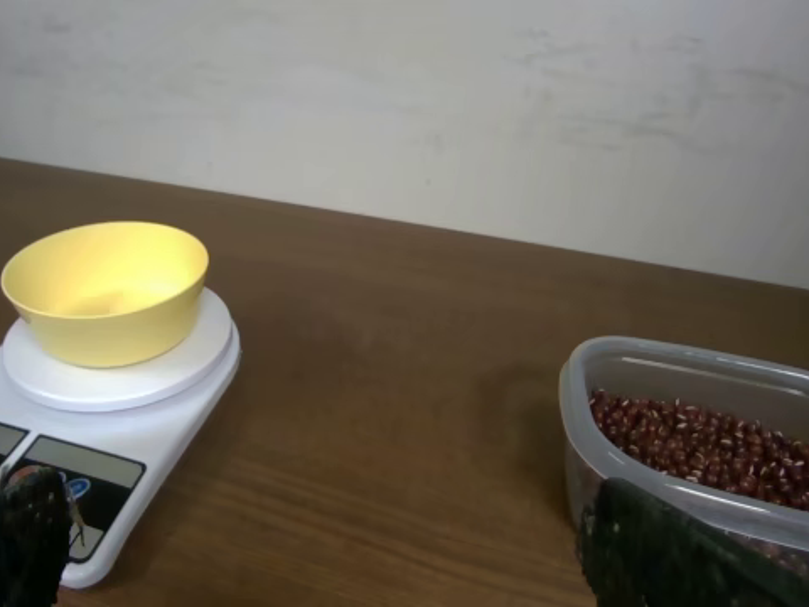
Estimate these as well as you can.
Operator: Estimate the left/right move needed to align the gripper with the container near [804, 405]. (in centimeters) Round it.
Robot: It's 25 cm right.
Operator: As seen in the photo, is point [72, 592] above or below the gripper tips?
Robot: Point [72, 592] appears below the gripper tips in the photo.
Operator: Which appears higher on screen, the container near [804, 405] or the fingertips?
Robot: In the shot, the container near [804, 405] appears higher than the fingertips.
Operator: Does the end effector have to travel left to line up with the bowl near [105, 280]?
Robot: yes
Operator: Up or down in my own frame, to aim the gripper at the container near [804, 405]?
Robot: The gripper should go down.
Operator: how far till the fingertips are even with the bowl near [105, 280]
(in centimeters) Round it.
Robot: About 28 cm.
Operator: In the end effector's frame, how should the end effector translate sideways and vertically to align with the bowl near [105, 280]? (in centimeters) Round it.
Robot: Go 16 cm left and 7 cm down.
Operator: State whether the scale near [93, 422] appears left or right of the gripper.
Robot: Left.
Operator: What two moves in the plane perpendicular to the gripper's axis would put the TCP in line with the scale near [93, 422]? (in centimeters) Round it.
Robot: Move 14 cm left and 12 cm down.
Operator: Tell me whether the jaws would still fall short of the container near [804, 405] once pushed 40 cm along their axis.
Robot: no
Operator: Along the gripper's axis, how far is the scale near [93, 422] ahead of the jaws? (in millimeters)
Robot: 178 mm.
